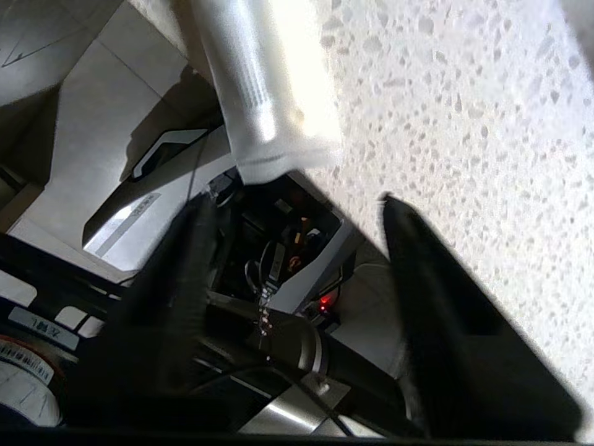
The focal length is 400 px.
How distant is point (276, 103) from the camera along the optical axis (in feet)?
0.446

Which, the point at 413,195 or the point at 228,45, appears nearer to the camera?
the point at 228,45

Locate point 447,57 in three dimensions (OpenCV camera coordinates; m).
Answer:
(0.052, -0.057, 0.142)

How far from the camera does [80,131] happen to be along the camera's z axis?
1.040 meters

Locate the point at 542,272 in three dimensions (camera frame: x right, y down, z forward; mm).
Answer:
(119, 24, 202)

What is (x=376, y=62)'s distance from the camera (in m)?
0.142

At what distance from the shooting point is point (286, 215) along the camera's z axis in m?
0.966

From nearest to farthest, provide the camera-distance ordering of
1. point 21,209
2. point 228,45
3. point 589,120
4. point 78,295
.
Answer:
point 228,45 → point 589,120 → point 78,295 → point 21,209

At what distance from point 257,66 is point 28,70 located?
2.303 feet

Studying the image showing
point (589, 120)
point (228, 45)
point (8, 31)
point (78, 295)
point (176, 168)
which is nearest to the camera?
point (228, 45)

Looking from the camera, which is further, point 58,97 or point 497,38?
point 58,97

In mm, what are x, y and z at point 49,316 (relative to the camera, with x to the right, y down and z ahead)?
(-142, 54, 219)

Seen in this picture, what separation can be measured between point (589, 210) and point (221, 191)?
0.806 m

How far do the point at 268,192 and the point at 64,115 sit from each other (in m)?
0.593

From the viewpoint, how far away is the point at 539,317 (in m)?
0.221

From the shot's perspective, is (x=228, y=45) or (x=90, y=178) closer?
(x=228, y=45)

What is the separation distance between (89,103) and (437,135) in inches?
41.94

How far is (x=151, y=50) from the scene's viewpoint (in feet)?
3.092

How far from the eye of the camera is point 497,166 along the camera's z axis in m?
0.167

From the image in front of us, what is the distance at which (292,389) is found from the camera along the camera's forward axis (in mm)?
305

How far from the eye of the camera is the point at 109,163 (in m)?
1.097

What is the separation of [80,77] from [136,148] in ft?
0.721

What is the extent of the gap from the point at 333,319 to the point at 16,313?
4.320ft
